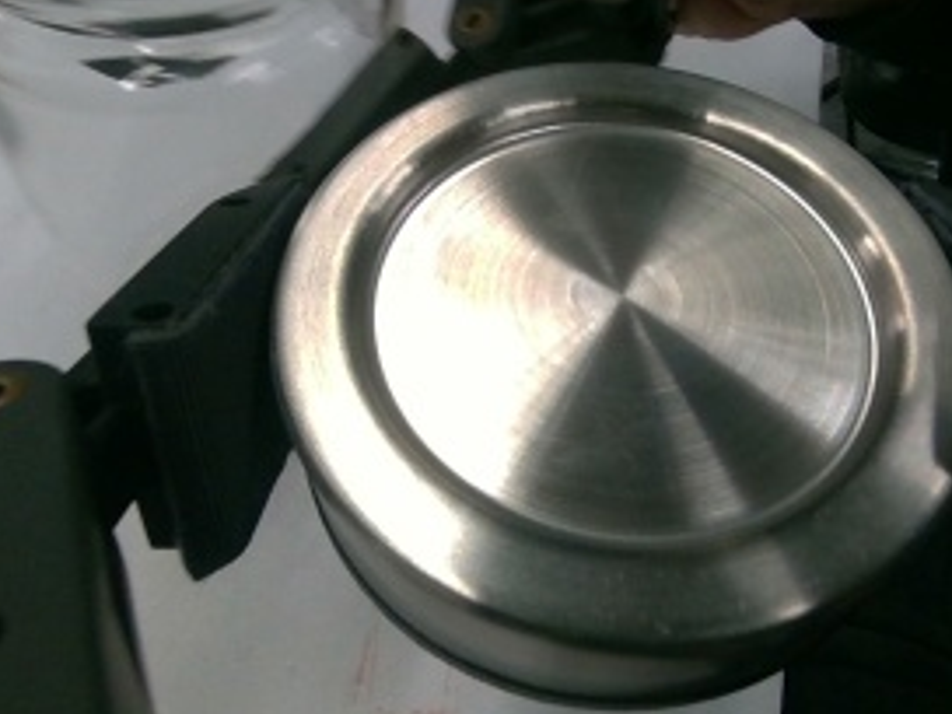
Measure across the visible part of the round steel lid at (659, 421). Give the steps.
Real size ≈ 7.0 cm
Endpoints: (407, 117), (813, 607)
Size in the image = √((813 − 407)² + (607 − 117)²) = 636 px
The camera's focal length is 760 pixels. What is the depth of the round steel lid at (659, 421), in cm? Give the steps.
Distance = focal length × real size ÷ size in the image = 760 × 7.0 ÷ 636 = 8.4 cm
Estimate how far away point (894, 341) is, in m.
0.082
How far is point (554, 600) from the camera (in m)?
0.065
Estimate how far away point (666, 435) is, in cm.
7.5
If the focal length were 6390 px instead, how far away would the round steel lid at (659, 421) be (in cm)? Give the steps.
Distance = focal length × real size ÷ size in the image = 6390 × 7.0 ÷ 636 = 70.3 cm
